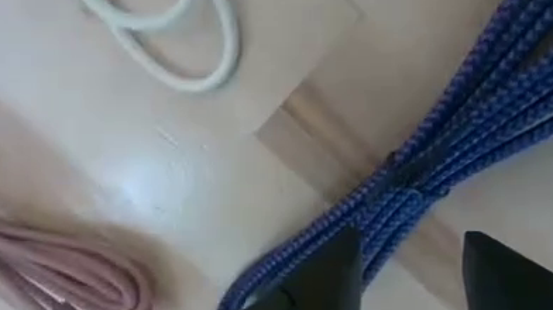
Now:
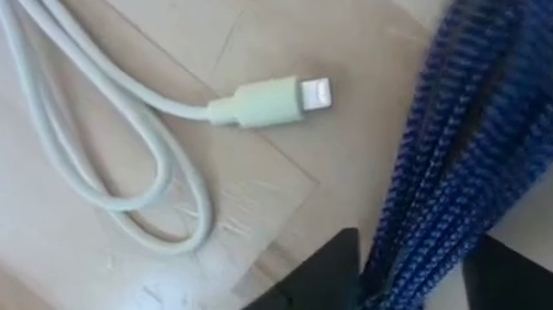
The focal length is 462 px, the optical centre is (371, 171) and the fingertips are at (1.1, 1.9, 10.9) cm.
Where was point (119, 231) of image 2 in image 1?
[126, 56]
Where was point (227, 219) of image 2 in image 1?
[256, 53]
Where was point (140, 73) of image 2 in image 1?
out of view
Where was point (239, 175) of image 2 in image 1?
[273, 1]
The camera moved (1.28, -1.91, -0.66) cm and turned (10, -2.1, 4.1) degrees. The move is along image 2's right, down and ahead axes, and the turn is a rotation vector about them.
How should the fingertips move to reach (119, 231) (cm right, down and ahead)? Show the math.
Same point in image 1: (126, 56)
Lens distortion: small
Corrected for the turn = (126, 56) rotated by (-10, 2.1, -4.1) degrees = (148, 156)
Parallax in y = 156 - 231 = -75 px
Pixels from centre = 156 - 171 = -15 px
Depth = (focal length * move down - pixels from centre * move ahead) / parallax = (462 * (-1.91) - (-15) * (-0.66)) / (-75) = (-882.42 - 9.9) / (-75) = -892.32 / (-75) = 11.9 cm
Right of the camera = (x - centre x) * depth / focal length = (119 - 371) * 11.9 / 462 = -6.5 cm
Down from the camera = (y - centre y) * depth / focal length = (231 - 171) * 11.9 / 462 = 1.5 cm
From the fingertips = (right, down, depth) - fingertips = (-6.5, 1.5, 11.9) - (1.1, 1.9, 10.9) = (-7.6, -0.4, 1.0) cm
Would the fingertips close on that exact spot? no
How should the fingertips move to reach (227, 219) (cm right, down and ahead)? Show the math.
Same point in image 1: (256, 53)
Lens distortion: small
Corrected for the turn = (256, 53) rotated by (-10, 2.1, -4.1) degrees = (272, 144)
Parallax in y = 144 - 219 = -75 px
Pixels from centre = 144 - 171 = -27 px
Depth = (focal length * move down - pixels from centre * move ahead) / parallax = (462 * (-1.91) - (-27) * (-0.66)) / (-75) = (-882.42 - 17.82) / (-75) = -900.24 / (-75) = 12.0 cm
Right of the camera = (x - centre x) * depth / focal length = (227 - 371) * 12.0 / 462 = -3.7 cm
Down from the camera = (y - centre y) * depth / focal length = (219 - 171) * 12.0 / 462 = 1.2 cm
From the fingertips = (right, down, depth) - fingertips = (-3.7, 1.2, 12.0) - (1.1, 1.9, 10.9) = (-4.8, -0.7, 1.1) cm
Would the fingertips close on that exact spot? maybe
